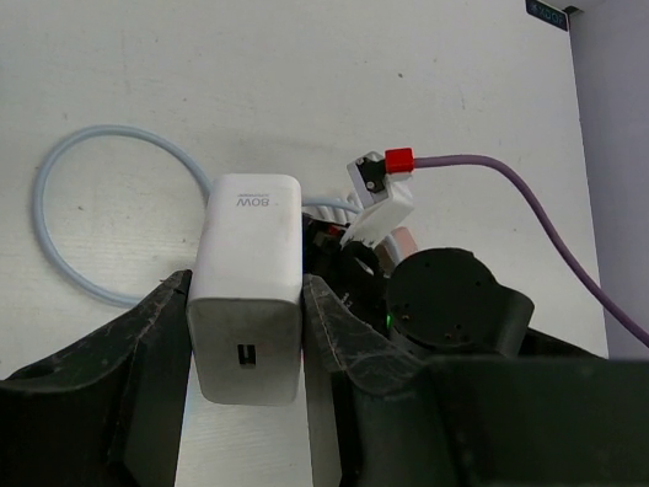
Looking at this photo, what's the depth of the white charger at pixel (246, 284)?
Answer:
I'd say 128mm.
How long is the white charger at pixel (246, 284) in actual size?
Answer:
I'd say 74mm.
Give me the width of the white charger at pixel (246, 284), please.
Answer:
I'd put it at 29mm.
